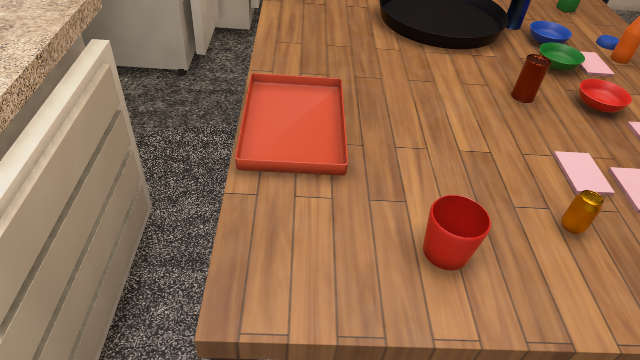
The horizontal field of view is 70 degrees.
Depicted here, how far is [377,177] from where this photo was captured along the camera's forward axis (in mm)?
1039

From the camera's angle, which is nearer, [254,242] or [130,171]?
[254,242]

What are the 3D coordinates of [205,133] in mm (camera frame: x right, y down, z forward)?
(-583, -237, 2334)

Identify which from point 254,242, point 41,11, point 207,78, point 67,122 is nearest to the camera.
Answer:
point 254,242

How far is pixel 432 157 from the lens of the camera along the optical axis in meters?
1.106

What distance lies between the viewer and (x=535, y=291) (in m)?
0.848

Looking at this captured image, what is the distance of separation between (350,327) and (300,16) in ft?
3.893

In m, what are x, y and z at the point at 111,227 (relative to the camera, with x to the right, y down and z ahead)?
(-0.612, 0.139, 1.346)

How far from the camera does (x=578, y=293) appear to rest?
85.2 centimetres

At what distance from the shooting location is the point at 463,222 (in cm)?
89.5

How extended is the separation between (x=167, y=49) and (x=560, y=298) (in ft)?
7.788

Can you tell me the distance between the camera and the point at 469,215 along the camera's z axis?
879 millimetres

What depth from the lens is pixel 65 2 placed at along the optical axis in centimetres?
119.8

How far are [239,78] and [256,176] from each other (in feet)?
6.073

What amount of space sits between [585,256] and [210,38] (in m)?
2.442

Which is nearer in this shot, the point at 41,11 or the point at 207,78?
the point at 41,11

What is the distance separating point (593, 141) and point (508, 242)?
1.612 feet

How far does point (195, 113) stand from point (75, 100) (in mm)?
1330

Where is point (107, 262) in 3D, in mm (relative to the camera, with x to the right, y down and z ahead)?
(-628, 244, 1354)

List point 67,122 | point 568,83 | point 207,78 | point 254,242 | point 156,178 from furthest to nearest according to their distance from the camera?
point 207,78, point 156,178, point 568,83, point 67,122, point 254,242

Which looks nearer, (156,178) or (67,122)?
(67,122)

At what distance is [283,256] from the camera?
0.861 m

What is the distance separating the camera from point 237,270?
831mm
